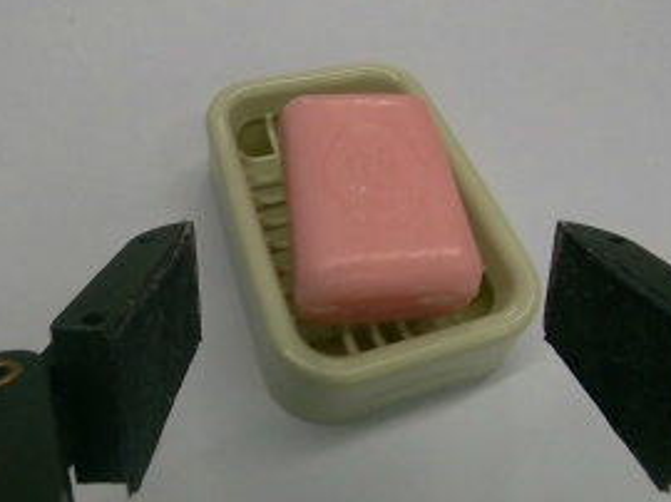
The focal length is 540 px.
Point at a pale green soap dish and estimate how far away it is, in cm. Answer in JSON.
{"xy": [346, 369], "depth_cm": 14.3}
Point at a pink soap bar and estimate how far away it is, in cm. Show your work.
Position in the image: (386, 257)
Endpoints: (292, 213), (458, 198)
Apparent size = sqrt((458 - 292)^2 + (213 - 198)^2) = 167 px
Actual size ≈ 5.1 cm
Distance from the camera = focal length * actual size / apparent size = 540 * 5.1 / 167 = 16.5 cm
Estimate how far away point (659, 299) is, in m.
0.076
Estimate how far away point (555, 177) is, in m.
0.230
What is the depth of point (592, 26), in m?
0.298
